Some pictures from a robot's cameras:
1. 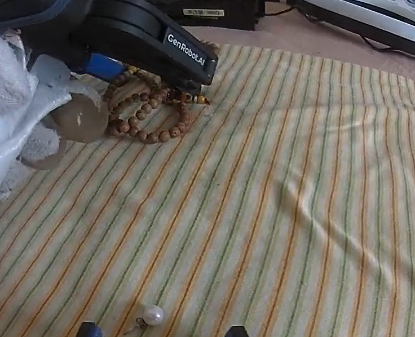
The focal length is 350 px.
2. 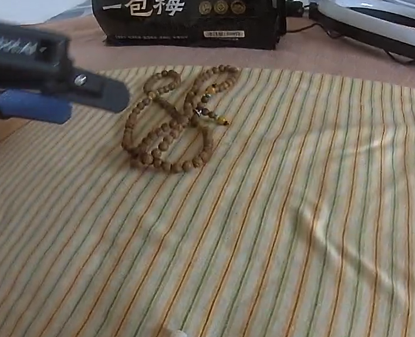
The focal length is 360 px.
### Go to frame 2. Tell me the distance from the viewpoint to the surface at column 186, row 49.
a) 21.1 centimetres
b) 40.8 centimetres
b

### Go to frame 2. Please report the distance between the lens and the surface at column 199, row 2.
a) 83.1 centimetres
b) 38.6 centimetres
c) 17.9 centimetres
b

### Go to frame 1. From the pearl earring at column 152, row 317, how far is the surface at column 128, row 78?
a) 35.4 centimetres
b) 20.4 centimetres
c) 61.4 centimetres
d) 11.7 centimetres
b

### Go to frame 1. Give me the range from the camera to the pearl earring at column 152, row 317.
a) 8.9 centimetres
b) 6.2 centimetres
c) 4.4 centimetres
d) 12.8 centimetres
d

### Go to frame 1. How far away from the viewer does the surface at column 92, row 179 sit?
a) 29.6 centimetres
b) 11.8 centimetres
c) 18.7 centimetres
c

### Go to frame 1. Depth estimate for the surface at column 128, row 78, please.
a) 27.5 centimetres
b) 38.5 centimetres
a

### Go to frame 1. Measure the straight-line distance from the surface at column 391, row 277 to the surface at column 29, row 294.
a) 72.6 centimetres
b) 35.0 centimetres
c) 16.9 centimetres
c

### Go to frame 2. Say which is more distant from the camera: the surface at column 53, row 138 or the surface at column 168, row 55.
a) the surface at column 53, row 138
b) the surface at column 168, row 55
b

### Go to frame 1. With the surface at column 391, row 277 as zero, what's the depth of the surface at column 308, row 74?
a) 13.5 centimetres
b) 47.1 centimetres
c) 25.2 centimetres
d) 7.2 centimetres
a

